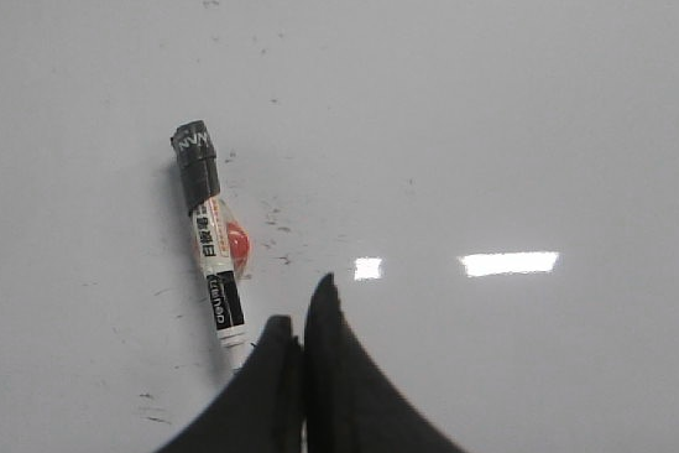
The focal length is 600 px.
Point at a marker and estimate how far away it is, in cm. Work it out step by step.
Location: (193, 147)
Opposite edges: (187, 124), (239, 345)
Span in the image = sqrt((239 - 187)**2 + (345 - 124)**2) = 227 px
Physical span ~ 11.7 cm
Distance from the camera = focal length * physical span / span in the image = 600 * 11.7 / 227 = 30.9 cm
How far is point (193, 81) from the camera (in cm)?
35.1
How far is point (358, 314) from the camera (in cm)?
33.0
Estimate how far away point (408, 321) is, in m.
0.329
